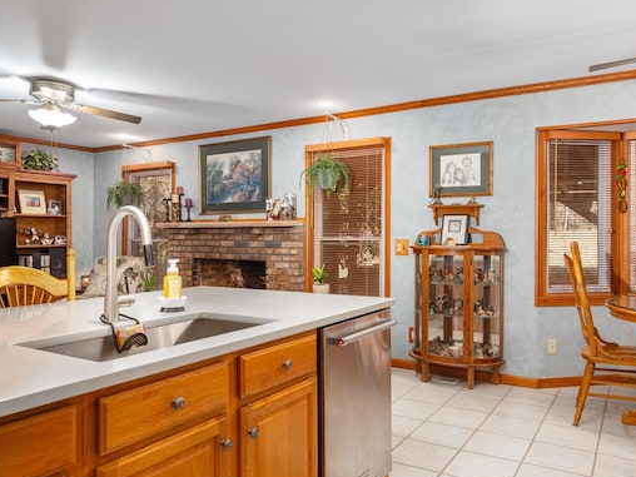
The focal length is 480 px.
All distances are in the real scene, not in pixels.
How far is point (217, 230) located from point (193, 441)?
4492mm

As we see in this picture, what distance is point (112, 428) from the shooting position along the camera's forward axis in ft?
3.73

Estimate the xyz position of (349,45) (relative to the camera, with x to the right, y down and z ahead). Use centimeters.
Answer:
(22, -129, 325)

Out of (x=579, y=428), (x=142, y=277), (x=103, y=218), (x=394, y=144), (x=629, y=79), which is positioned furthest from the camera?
(x=103, y=218)

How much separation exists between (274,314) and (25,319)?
2.96ft

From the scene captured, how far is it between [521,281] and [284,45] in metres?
2.66

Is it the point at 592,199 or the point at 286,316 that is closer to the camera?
the point at 286,316

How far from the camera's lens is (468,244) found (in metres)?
4.08

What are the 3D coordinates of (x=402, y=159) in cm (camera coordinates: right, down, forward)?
(81, -75, 459)

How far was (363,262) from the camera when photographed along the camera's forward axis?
16.0ft

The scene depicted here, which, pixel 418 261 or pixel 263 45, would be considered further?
pixel 418 261

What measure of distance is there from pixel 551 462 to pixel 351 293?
100 inches

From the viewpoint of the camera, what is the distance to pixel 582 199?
4005 millimetres

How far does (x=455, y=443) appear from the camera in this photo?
2.89 m

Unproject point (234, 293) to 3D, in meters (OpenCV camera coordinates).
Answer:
(-0.45, 0.30, 2.61)

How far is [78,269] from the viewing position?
22.8ft

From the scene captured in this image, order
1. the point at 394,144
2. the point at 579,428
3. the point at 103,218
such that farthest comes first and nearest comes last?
1. the point at 103,218
2. the point at 394,144
3. the point at 579,428

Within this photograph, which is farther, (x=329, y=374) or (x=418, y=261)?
(x=418, y=261)

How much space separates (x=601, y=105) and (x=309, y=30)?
2432 millimetres

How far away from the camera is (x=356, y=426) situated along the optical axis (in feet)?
6.78

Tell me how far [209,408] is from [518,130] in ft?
11.9

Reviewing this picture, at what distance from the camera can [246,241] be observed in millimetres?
5466

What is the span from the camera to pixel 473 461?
2650mm
